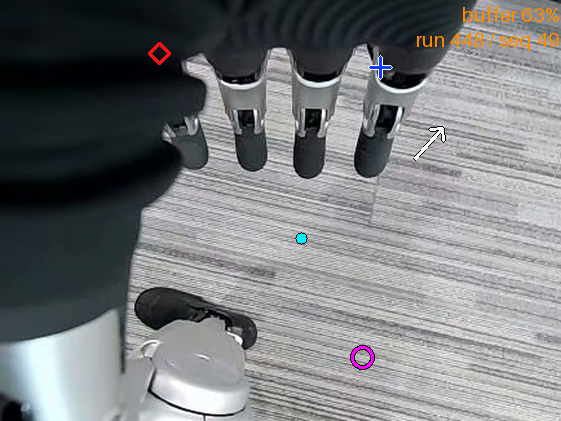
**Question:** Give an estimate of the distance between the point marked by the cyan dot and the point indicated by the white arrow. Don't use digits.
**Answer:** twenty-nine centimetres

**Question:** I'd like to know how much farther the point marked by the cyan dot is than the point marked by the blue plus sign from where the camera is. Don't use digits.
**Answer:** fifty centimetres

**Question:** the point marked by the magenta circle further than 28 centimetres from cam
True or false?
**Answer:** true

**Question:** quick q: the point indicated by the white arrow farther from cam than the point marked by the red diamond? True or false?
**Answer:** true

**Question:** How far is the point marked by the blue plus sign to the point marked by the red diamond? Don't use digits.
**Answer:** eight centimetres

